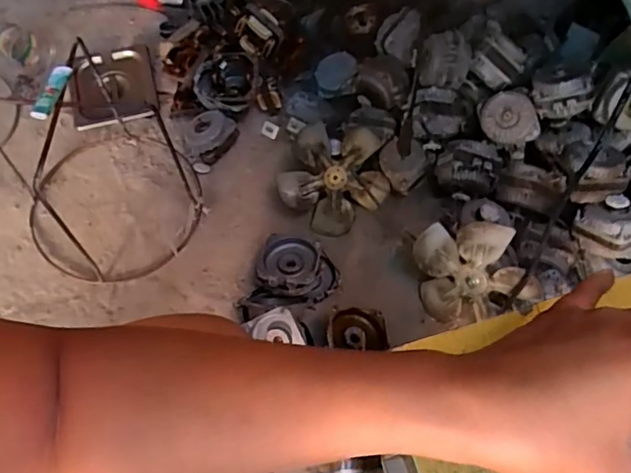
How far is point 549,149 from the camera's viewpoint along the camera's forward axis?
0.826 meters

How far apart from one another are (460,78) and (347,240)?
0.306 metres

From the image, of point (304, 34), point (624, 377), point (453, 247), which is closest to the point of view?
point (624, 377)

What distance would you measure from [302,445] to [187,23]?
1064 mm

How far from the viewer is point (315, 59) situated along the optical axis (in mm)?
1019

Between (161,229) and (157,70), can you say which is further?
(157,70)

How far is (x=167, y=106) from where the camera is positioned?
104.9 cm

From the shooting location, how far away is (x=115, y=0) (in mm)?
1190

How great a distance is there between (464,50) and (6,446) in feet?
2.533

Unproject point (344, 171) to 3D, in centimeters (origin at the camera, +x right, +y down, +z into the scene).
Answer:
(4.6, -10.5, 89.5)

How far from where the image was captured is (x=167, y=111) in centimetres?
104.1

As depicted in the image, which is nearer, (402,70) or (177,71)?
(402,70)

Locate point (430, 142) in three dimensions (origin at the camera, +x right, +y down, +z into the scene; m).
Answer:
(0.183, -0.149, 0.875)

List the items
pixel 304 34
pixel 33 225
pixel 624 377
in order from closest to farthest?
pixel 624 377 < pixel 33 225 < pixel 304 34

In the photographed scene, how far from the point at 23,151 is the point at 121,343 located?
33.79 inches

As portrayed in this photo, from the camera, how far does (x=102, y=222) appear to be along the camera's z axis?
91.7cm

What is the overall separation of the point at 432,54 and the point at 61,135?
0.670 meters

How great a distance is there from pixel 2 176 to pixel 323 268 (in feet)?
1.925

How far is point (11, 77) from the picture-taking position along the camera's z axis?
41.03 inches

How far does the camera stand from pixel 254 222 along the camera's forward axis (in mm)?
928

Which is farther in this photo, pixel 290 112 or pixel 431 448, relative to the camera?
pixel 290 112

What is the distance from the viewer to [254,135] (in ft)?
3.330

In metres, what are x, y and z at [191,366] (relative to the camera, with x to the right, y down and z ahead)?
(-0.058, 0.060, 0.257)
